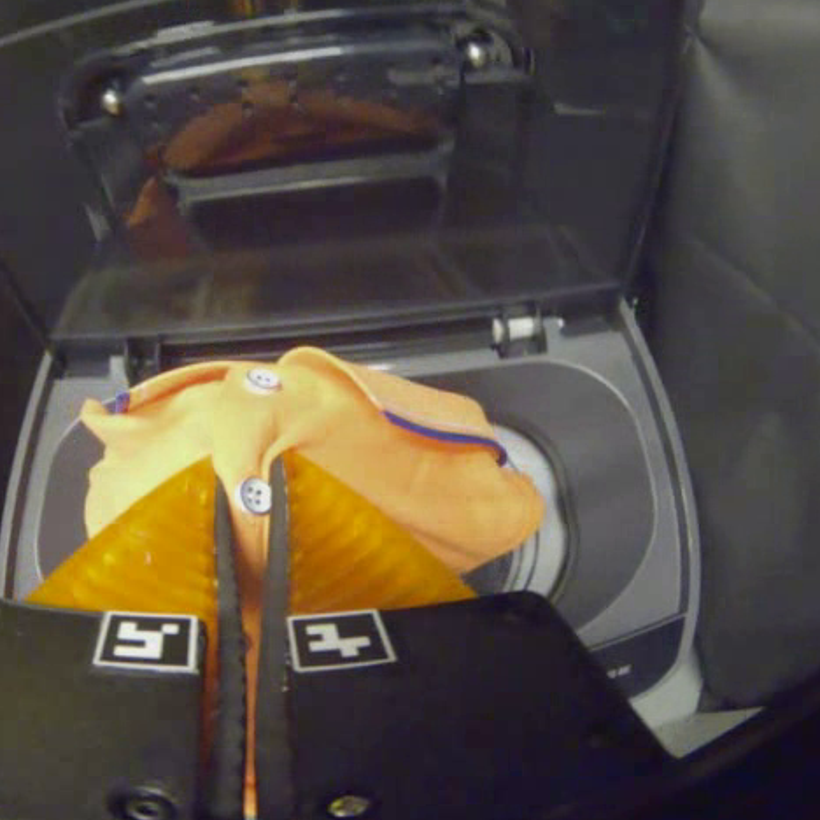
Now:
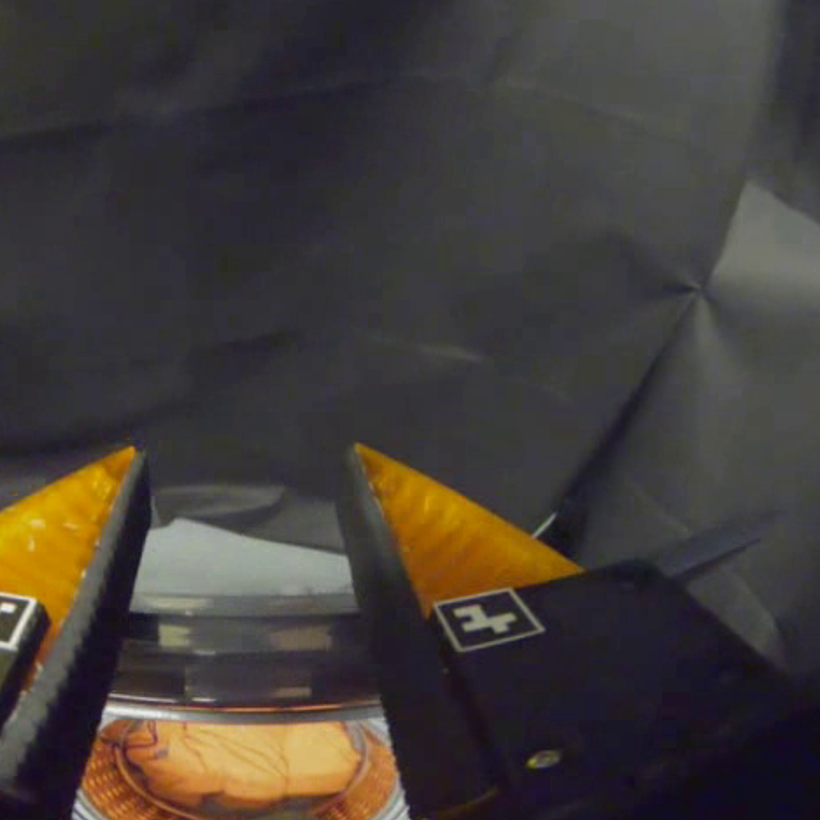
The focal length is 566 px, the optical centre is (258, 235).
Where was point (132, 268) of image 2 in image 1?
hidden
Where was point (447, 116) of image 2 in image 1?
out of view
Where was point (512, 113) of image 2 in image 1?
out of view
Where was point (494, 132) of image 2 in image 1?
out of view
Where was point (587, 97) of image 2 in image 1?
out of view
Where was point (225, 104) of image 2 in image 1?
out of view
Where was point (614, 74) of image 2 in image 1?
out of view
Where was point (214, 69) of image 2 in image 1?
out of view
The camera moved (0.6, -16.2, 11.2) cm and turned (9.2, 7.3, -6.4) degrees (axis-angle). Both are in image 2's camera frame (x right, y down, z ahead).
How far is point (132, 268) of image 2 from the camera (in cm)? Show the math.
Same point in image 1: hidden, so can't triangulate
Depth by eye ≈ 46.2 cm
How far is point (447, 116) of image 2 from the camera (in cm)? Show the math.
Same point in image 1: out of view, so can't triangulate
Depth by eye ≈ 40.1 cm
